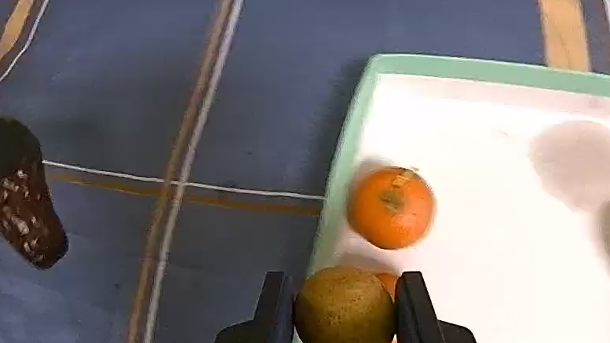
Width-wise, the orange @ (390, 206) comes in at 3.4 cm.
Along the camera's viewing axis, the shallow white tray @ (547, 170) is 21.9 cm out.
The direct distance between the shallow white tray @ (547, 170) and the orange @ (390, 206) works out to 8.6 cm.
